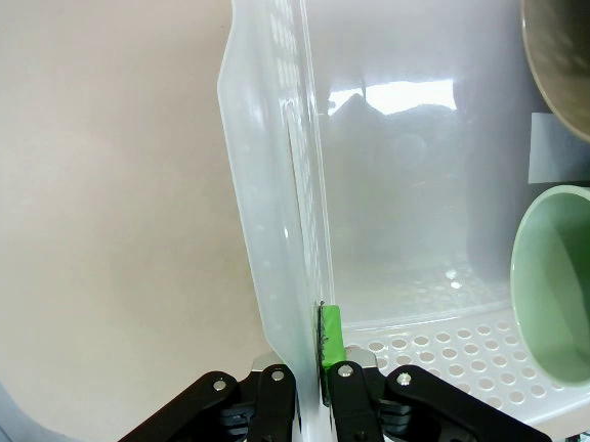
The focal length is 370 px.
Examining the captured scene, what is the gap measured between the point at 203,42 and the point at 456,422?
18.1cm

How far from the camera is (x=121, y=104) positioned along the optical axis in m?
0.177

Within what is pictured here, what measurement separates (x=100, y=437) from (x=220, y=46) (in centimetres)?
40.3

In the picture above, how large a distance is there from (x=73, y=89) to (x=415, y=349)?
251 mm

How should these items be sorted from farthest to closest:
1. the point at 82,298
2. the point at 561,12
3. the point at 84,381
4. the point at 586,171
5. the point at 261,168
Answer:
the point at 84,381 → the point at 82,298 → the point at 586,171 → the point at 561,12 → the point at 261,168

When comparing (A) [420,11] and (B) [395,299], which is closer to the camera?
(A) [420,11]

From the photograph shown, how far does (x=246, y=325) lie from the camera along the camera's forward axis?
22.5 centimetres

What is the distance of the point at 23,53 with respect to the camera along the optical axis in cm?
16.8

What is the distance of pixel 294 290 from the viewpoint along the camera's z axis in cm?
9.8

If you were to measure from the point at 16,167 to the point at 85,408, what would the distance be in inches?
9.78

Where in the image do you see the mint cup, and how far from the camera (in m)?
(574, 273), 0.174 m

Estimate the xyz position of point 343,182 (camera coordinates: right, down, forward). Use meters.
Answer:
(0.025, -0.020, 0.192)

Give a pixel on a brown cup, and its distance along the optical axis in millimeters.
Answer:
(580, 49), 145 millimeters

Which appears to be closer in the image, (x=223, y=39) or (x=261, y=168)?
(x=261, y=168)

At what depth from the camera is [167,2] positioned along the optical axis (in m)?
0.154

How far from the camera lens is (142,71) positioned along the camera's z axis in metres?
0.169

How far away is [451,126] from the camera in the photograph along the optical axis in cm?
18.1

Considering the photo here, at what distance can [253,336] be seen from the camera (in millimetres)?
227

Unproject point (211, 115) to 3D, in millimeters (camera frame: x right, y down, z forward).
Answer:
(-41, -52, 175)
